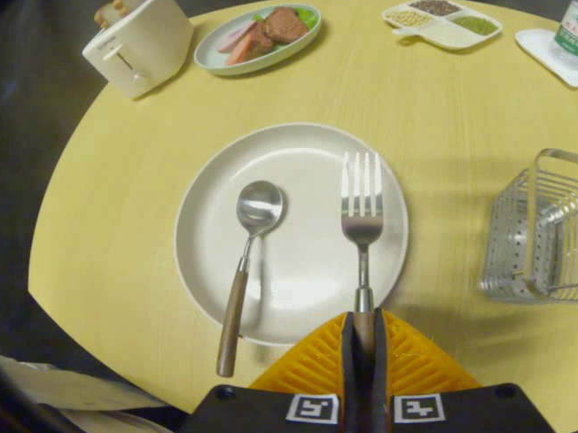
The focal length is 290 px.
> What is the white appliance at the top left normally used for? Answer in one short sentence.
It is a toaster, used for browning slices of bread.
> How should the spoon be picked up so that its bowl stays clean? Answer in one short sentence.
Grip it by its brown handle and avoid touching the bowl.
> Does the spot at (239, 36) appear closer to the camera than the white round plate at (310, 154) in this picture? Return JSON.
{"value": false}
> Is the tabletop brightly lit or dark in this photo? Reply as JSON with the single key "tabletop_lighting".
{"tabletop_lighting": "bright"}
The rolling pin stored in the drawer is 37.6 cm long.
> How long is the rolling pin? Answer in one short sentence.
The rolling pin is 37.6 cm long.
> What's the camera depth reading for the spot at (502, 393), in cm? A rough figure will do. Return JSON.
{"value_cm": 5}
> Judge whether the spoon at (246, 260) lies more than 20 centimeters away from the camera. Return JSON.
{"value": true}
